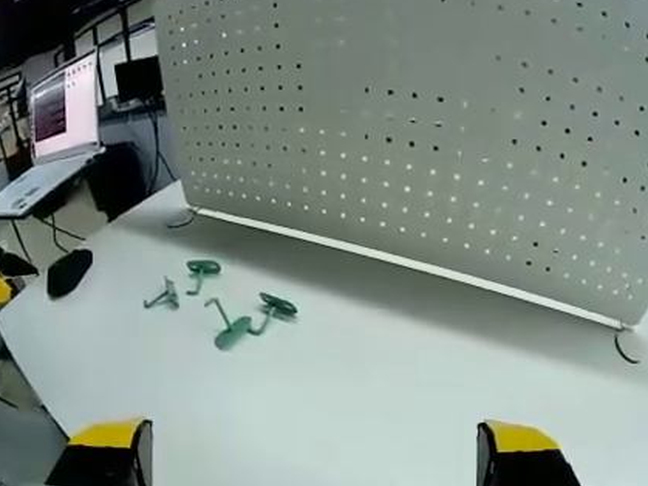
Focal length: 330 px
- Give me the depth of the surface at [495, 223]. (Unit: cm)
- About 31.8 centimeters from the camera.
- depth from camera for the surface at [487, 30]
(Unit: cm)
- Somewhere near 22.3 centimeters.
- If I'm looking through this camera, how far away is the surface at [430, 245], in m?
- It's 0.371 meters away.
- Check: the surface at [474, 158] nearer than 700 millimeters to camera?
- yes
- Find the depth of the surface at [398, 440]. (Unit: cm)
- Approximately 21.6 centimeters.
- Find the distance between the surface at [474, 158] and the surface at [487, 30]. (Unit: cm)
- approx 13.2 centimeters
